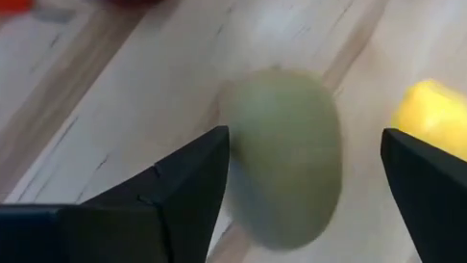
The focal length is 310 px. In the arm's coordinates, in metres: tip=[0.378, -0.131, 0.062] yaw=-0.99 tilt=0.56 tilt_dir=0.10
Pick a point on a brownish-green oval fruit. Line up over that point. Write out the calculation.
Brownish-green oval fruit: pixel (279, 105)
Where the gripper would land: (273, 143)
Offset right in the picture ≈ 0.003 m
Offset up in the picture ≈ 0.019 m
Picture right, in the arm's axes = (cos(yaw), sin(yaw)) = (cos(-0.99), sin(-0.99)) = (0.549, -0.836)
Picture up, in the arm's axes = (-sin(yaw), cos(yaw)) = (0.836, 0.549)
Move = offset right × picture right + offset up × picture up = 0.003 × (0.549, -0.836) + 0.019 × (0.836, 0.549) = (0.018, 0.008) m
New position = tip + move = (0.378, -0.131) + (0.018, 0.008) = (0.396, -0.123) m
Distance to move = √(0.018² + 0.008²) = 0.01970 m
Already lined up (within 0.02 m)? 0.01970 < 0.02, so yes
